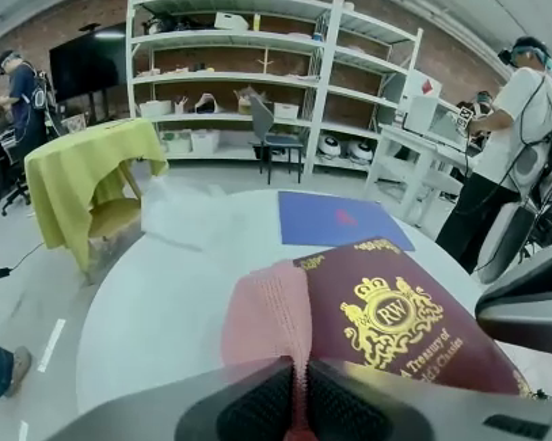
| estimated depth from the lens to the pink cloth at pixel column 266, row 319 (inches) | 4.2 |
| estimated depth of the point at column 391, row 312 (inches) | 5.1 |
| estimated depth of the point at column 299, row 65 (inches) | 90.6 |
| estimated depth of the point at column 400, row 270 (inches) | 6.6 |
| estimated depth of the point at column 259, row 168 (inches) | 95.1 |
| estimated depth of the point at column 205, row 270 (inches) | 8.2 |
